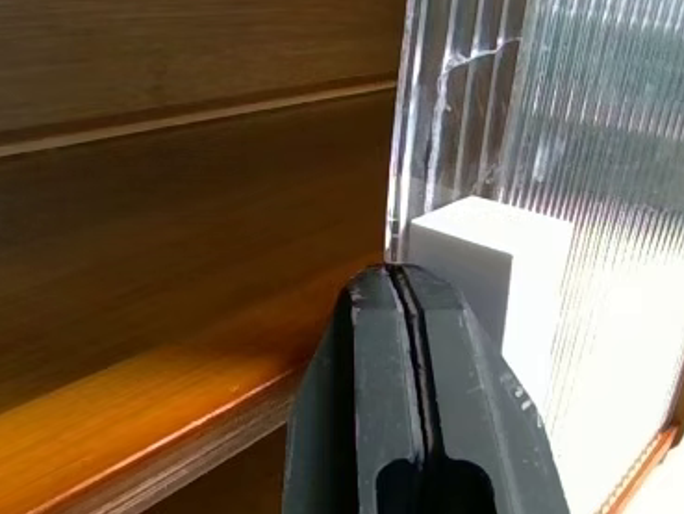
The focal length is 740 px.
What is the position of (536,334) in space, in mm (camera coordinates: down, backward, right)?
(13, -120, 32)

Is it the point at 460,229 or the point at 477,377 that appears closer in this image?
the point at 477,377

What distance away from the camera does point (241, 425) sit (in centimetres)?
12.7

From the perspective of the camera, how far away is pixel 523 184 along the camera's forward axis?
0.130 meters

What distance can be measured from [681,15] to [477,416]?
138 millimetres

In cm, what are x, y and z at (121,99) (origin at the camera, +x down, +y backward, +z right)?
(-6.4, -29.7, -8.9)

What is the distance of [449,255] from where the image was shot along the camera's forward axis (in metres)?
0.111

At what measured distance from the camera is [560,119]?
0.446ft

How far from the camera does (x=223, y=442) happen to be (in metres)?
0.127

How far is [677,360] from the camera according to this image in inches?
12.22

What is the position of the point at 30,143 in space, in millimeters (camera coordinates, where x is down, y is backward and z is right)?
(-42, -271, -115)

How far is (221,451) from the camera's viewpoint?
0.419 feet

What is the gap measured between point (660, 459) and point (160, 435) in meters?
0.291

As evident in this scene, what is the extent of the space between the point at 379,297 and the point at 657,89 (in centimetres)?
11.9

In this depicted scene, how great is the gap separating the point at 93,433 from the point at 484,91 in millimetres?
85

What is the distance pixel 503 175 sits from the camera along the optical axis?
123 millimetres

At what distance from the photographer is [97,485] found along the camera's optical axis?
117 millimetres

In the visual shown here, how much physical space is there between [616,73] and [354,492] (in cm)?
11.8

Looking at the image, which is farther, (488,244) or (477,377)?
(488,244)
